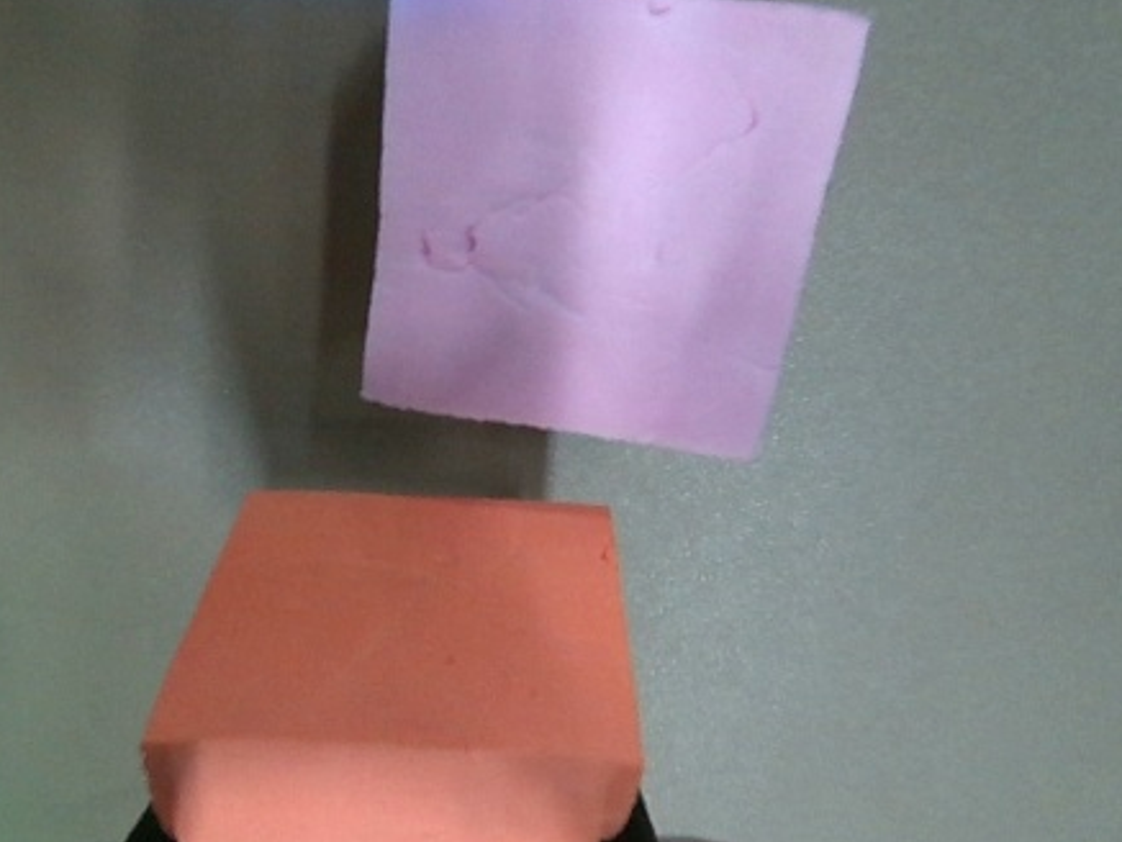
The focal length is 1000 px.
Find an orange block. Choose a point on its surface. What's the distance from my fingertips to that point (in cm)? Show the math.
Where the fingertips would meet: at (405, 779), depth ≈ 16.4 cm
Orange block: at (394, 735), depth ≈ 12.1 cm
Forward = object depth − fingertip depth = 12.1 − 16.4 = -4.3 cm
Right of the fingertips ≈ 0.1 cm
Down from the fingertips ≈ -2.1 cm
Total distance = √(forward² + right² + down²) = √((-4.3)² + 0.1² + (-2.1)²) = 4.8 cm
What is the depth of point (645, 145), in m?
0.129
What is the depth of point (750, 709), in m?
0.239
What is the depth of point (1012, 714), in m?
0.232
